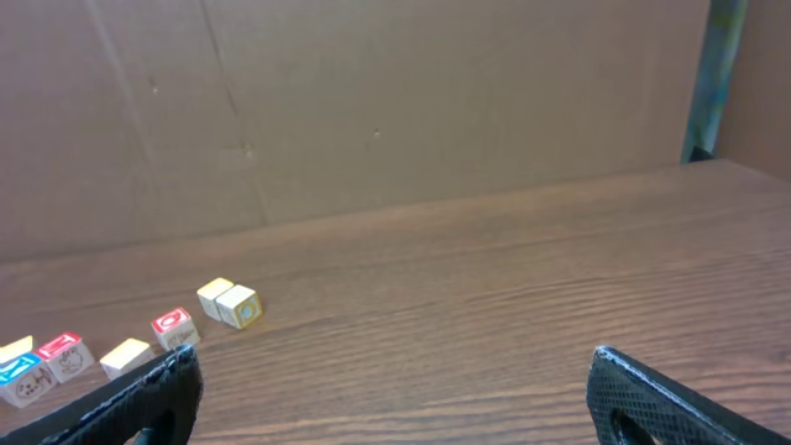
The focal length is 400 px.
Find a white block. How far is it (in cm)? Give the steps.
Position in the image: (64, 352)
Edge pixels: (54, 339), (77, 374)
Span in pixels = √((77 − 54)² + (374 − 339)²) = 42 px
Real span ≈ 4.1 cm
Distance = focal length × real span ÷ span in pixels = 400 × 4.1 ÷ 42 = 39.0 cm
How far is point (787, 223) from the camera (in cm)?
44.4
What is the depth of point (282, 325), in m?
0.41
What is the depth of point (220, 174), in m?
0.61
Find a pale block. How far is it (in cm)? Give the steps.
Position in the image: (240, 307)
Edge pixels: (222, 318), (256, 295)
Span in pixels = √((256 − 222)² + (318 − 295)²) = 41 px
Real span ≈ 4.2 cm
Distance = focal length × real span ÷ span in pixels = 400 × 4.2 ÷ 41 = 41.0 cm
